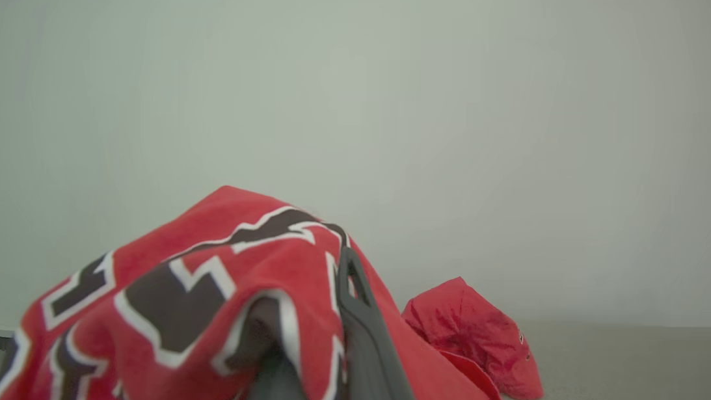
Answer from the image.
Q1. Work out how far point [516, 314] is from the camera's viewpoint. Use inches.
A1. 33.0

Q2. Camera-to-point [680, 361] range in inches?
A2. 18.0

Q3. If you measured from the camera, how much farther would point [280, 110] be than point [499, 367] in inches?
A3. 10.2

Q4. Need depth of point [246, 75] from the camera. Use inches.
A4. 22.9

